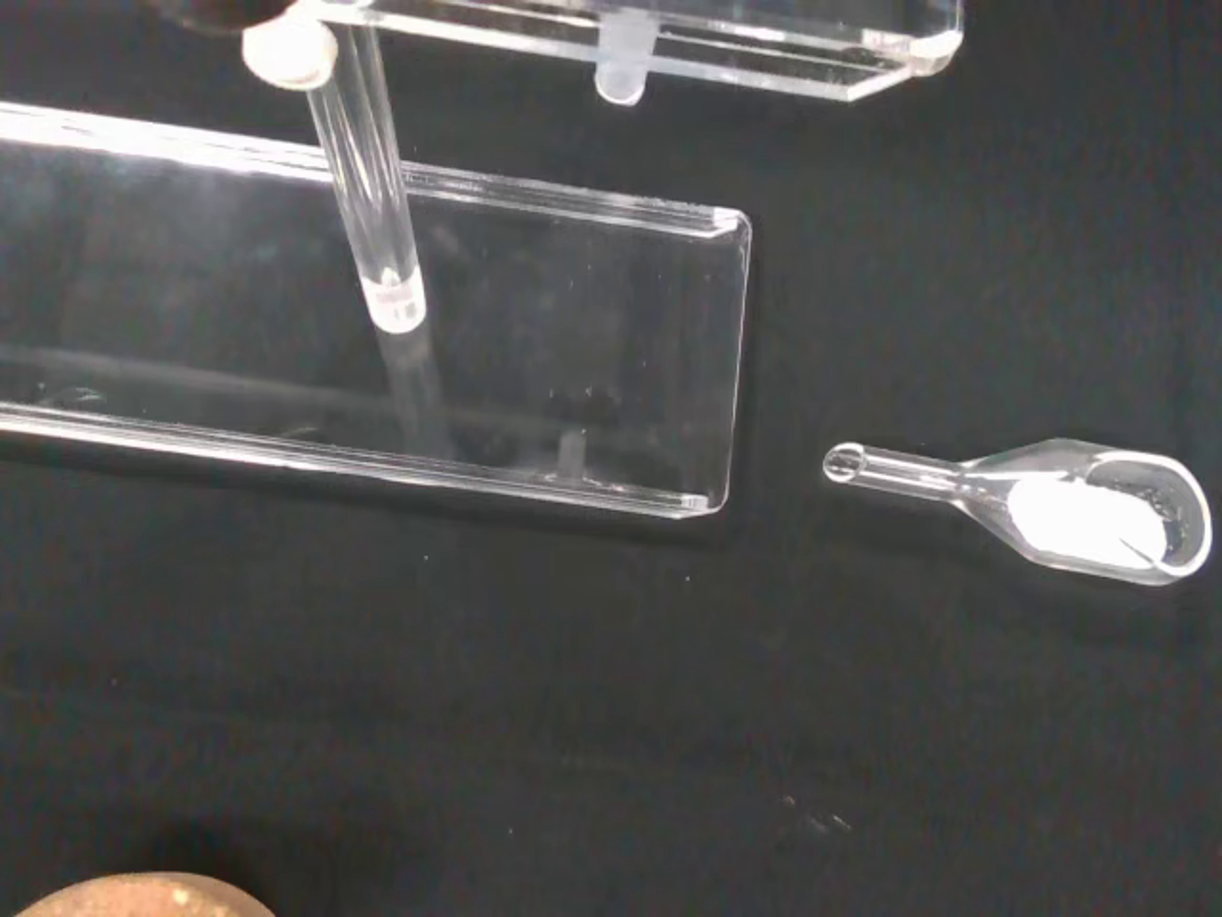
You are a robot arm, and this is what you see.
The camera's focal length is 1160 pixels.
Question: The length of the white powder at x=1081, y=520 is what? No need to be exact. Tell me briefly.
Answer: Somewhere around 4cm.

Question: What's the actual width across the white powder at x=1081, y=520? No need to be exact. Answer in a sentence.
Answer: My estimate is 2cm.

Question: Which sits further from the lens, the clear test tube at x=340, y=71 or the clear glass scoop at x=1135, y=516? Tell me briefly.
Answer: Probably the clear glass scoop.

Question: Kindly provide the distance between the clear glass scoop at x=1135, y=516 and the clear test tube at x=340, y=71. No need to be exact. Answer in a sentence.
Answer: I get 24cm.

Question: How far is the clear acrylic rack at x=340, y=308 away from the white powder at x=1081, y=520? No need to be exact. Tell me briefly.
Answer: Somewhere around 22cm.

